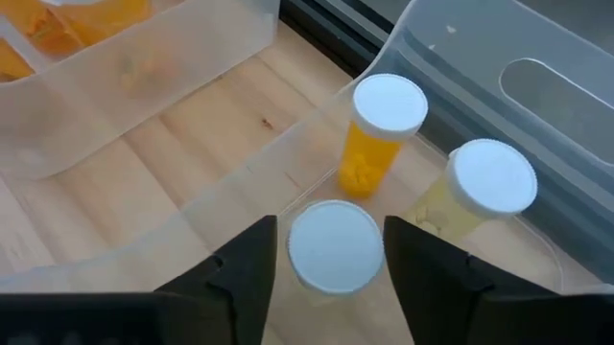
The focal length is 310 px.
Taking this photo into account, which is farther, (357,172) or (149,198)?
(149,198)

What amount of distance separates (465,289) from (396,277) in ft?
0.112

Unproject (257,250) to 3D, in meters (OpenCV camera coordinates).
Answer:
(-0.012, 0.019, 0.078)

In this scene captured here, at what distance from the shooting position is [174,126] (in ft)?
0.577

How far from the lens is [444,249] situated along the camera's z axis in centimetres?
7.8

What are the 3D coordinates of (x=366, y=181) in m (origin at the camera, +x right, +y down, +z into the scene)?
(0.028, 0.003, 0.142)

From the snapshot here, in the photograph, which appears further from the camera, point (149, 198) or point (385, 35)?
point (385, 35)

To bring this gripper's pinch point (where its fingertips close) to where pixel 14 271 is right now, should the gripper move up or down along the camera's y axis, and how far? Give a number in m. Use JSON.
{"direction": "down", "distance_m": 0.025}

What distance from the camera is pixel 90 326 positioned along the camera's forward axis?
0.035 metres

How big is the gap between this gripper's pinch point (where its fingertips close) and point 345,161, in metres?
0.039

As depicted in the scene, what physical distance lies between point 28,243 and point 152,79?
98mm

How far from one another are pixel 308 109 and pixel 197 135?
66mm

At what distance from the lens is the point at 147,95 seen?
0.163 metres

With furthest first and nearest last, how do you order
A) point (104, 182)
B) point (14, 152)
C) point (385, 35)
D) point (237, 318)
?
point (385, 35)
point (104, 182)
point (14, 152)
point (237, 318)

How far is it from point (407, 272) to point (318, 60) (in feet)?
0.512

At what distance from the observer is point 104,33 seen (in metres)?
0.136

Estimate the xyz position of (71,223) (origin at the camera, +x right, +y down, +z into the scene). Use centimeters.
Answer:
(-11.5, 2.4, 15.0)

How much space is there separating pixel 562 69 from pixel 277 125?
13.0cm

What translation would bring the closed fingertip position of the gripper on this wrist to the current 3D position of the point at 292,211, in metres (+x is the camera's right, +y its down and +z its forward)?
(-0.018, 0.000, 0.049)

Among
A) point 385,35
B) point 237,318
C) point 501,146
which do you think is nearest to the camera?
point 237,318

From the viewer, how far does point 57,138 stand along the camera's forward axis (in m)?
0.143

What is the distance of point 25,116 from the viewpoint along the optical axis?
0.410ft

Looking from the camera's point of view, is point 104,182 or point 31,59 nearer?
point 104,182

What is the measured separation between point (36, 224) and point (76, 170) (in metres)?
0.031

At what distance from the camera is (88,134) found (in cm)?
15.5

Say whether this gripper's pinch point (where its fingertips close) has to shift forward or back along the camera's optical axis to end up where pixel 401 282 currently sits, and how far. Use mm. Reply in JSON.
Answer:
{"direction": "back", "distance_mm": 18}

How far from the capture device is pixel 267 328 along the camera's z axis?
13.4 cm
